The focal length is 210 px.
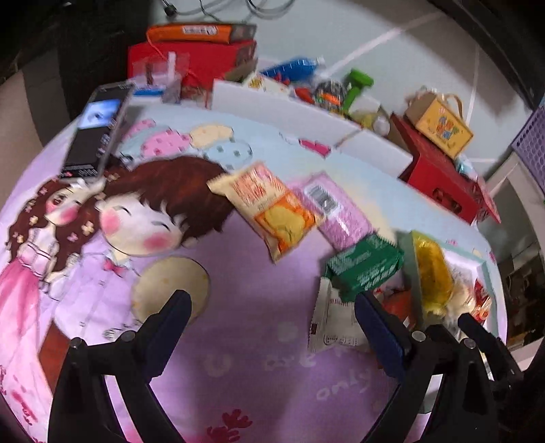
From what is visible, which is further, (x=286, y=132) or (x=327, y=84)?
(x=327, y=84)

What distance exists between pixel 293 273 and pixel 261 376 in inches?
3.73

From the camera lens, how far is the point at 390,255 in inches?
6.71

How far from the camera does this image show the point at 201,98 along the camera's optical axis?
0.417m

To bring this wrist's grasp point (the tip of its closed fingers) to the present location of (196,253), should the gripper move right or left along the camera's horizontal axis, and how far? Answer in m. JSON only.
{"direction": "left", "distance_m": 0.064}

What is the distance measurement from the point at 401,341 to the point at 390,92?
0.691m

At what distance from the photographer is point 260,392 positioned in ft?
0.422

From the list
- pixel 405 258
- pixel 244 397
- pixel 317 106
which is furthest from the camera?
pixel 317 106

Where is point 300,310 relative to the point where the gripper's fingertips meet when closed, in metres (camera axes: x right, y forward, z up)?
(0.026, 0.041, -0.031)

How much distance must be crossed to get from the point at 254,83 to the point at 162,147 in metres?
0.279

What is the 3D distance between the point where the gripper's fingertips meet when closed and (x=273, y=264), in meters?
0.057

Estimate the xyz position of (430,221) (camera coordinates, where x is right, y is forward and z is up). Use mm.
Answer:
(297, 308, 25)

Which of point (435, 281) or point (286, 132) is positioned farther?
point (286, 132)

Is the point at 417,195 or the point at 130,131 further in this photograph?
the point at 417,195

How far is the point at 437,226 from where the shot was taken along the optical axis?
307 millimetres

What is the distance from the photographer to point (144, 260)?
6.02 inches

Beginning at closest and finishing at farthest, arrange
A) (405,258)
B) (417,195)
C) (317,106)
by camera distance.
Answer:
(405,258) → (417,195) → (317,106)

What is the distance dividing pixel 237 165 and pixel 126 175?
13.4cm

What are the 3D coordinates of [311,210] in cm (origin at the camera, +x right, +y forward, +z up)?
(3.9, 19.9, 2.3)

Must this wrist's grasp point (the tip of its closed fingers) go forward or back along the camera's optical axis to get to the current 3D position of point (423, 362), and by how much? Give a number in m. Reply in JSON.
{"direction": "back", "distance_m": 0.081}

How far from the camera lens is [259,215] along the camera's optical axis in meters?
0.182

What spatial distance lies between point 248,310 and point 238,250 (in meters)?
0.053

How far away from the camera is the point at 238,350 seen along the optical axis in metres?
0.142

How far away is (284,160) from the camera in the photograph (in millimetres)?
264

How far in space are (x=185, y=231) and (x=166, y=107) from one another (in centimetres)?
25.3

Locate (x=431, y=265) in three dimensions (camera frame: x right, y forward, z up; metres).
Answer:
(0.191, 0.194, -0.036)

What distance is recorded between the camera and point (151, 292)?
5.63 inches
